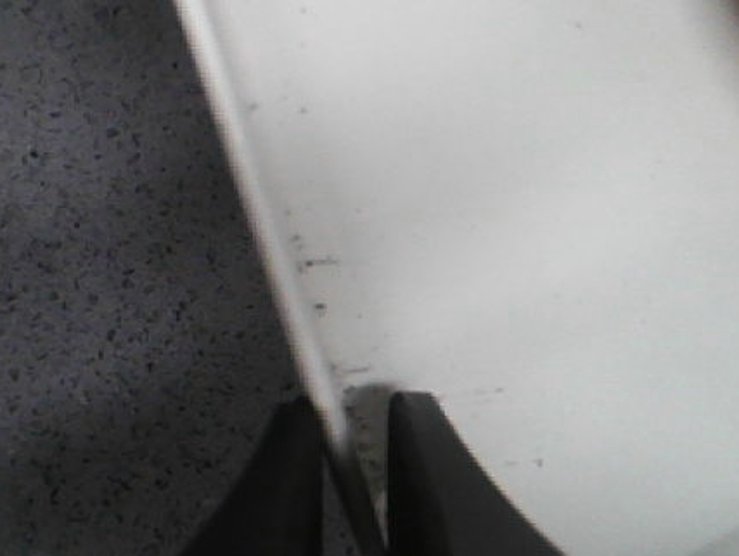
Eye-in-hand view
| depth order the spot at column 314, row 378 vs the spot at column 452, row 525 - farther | the spot at column 314, row 378 |
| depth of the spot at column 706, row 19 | 151mm |
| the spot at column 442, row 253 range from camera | 136mm |
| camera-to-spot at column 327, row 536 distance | 212mm |
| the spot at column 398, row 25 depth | 133mm |
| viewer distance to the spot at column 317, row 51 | 129mm |
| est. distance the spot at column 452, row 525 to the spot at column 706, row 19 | 110mm |
